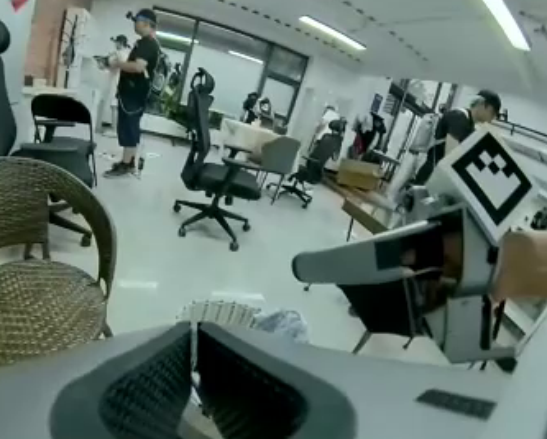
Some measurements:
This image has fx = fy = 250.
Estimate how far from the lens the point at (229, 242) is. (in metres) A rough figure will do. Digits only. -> 1.8
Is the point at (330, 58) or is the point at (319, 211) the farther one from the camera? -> point at (330, 58)
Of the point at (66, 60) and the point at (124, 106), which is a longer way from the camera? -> point at (66, 60)
